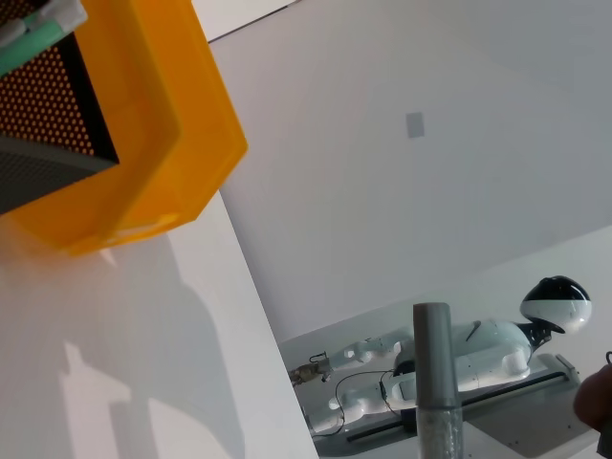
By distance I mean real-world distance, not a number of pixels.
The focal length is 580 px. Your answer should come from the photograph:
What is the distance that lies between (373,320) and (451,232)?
5.797ft

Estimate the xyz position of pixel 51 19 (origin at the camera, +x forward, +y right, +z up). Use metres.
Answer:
(0.230, -0.097, 0.083)

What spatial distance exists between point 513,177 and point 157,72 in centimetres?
54.6

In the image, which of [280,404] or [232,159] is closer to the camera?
[232,159]

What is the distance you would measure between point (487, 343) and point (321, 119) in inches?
53.15

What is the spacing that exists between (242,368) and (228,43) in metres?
0.421

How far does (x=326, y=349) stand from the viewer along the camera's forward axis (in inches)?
96.62

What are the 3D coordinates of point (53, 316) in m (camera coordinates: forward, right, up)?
(0.339, -0.142, -0.049)

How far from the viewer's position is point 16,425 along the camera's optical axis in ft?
0.928

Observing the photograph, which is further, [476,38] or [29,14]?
[476,38]

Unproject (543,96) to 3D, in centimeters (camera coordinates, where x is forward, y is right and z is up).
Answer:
(70.7, 29.4, 16.4)

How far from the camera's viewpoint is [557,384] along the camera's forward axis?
6.113 feet

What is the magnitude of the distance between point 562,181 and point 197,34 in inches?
19.57

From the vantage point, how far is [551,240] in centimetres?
72.3

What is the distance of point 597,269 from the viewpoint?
7.747 ft

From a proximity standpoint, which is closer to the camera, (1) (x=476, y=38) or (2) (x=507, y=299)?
(1) (x=476, y=38)

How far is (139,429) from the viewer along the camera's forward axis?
379 millimetres

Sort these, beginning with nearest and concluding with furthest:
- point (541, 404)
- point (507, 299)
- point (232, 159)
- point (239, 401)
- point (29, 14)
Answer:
point (29, 14), point (232, 159), point (239, 401), point (541, 404), point (507, 299)

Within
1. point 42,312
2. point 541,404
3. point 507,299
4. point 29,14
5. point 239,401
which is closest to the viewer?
point 29,14

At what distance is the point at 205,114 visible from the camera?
0.422 meters

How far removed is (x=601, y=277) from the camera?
2.360 metres

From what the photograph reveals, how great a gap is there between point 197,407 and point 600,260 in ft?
7.493

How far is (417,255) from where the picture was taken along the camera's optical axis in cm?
74.9
